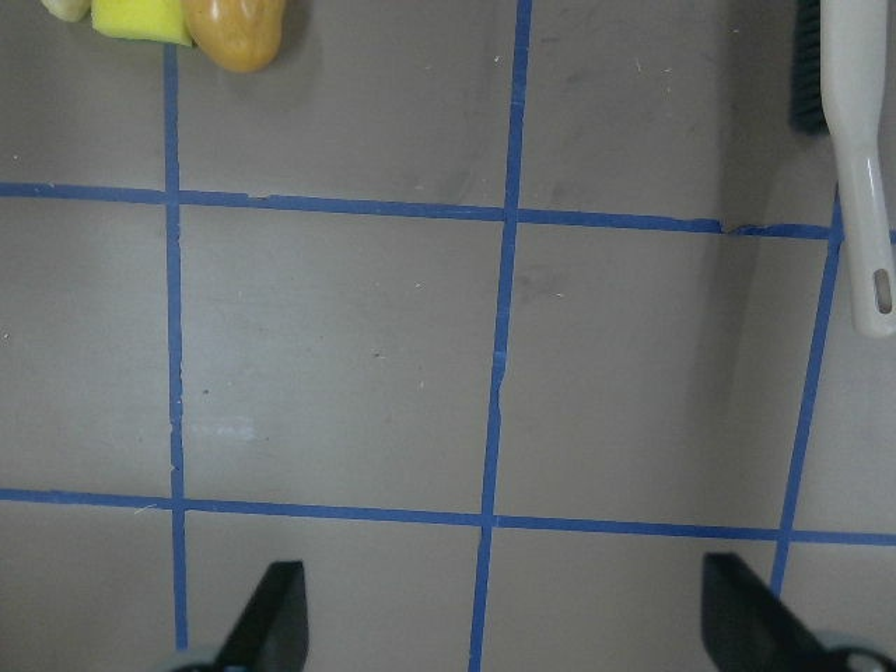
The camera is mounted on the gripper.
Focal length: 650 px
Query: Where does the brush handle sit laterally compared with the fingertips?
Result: To line the gripper up with the brush handle, it needs to move 229 millimetres to the right.
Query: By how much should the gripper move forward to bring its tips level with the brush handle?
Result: Moving straight along its axis, the tool tip reaches the level of the brush handle after 255 millimetres.
